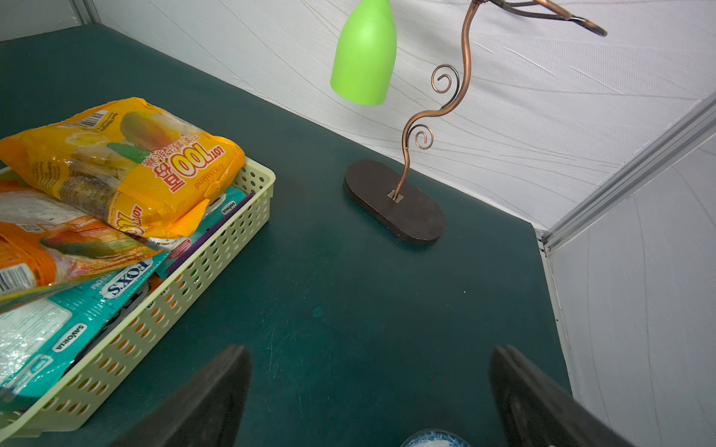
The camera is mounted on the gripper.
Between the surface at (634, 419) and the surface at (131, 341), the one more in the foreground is the surface at (131, 341).
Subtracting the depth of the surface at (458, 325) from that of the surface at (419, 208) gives one hundred ten millimetres.
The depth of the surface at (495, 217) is five hundred ninety-four millimetres.
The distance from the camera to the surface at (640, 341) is three hundred eighty-nine millimetres.
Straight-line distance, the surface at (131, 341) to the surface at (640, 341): six hundred sixty-three millimetres.
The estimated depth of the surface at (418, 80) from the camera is four hundred ninety-six millimetres.
